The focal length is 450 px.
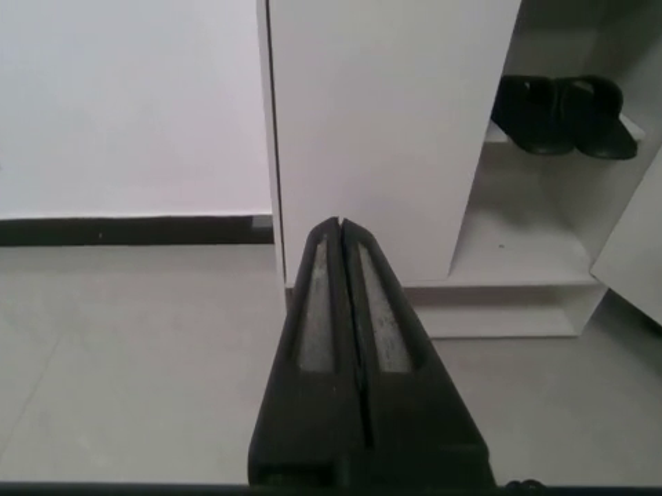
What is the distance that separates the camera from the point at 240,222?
2.584 ft

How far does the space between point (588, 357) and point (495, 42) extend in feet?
1.622

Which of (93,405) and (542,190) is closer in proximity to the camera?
(93,405)

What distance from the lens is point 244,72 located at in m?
0.638

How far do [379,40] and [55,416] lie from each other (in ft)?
1.981

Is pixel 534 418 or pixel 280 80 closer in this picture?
pixel 280 80

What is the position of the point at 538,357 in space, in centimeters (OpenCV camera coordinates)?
(30.2, 16.1, 67.8)

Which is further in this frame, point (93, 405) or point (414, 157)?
point (93, 405)

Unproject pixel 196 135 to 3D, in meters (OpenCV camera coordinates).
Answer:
(-0.210, -0.174, 0.692)

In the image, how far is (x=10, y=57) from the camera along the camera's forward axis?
1.980ft

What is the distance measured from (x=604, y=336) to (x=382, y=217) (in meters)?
0.437

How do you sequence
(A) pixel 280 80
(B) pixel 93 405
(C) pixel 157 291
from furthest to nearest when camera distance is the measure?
(C) pixel 157 291 → (B) pixel 93 405 → (A) pixel 280 80

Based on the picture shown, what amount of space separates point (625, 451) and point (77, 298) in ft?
2.675

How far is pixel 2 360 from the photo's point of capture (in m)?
0.632

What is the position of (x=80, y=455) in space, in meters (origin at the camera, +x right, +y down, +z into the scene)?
(-0.315, 0.261, 0.544)

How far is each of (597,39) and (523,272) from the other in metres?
0.324

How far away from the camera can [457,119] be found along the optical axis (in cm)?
45.5

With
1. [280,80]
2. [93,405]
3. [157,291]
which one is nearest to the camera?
[280,80]

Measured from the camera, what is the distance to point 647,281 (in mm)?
557

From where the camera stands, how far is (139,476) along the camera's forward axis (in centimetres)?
52.6

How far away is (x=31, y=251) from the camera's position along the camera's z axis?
0.783 meters

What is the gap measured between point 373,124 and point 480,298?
38.4cm

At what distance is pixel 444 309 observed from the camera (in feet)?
2.315
